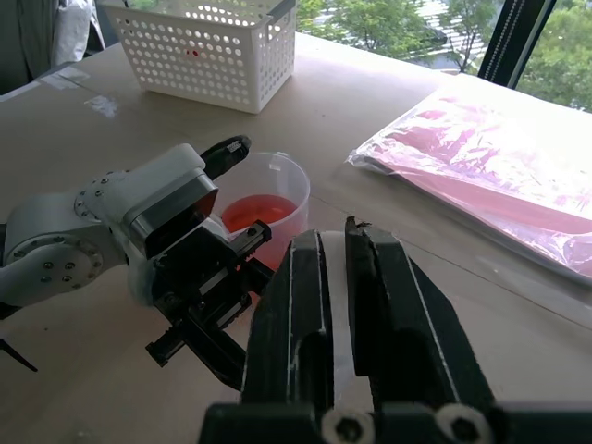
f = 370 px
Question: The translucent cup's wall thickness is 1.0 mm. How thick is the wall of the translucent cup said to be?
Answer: The cup's wall is given as 1.0 mm thick.

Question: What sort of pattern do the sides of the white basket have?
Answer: Rows of small holes

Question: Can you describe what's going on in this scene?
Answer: A white and black robot arm reaches over a table toward a translucent cup with something red-orange inside, while a black gripper points in from the bottom of the view. A white basket and a pink item in clear plastic also rest on the table. Green trees are visible through the window behind.

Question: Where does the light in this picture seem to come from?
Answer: Daylight from the window

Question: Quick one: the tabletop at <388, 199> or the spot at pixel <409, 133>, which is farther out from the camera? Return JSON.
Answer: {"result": "spot at pixel <409, 133>"}

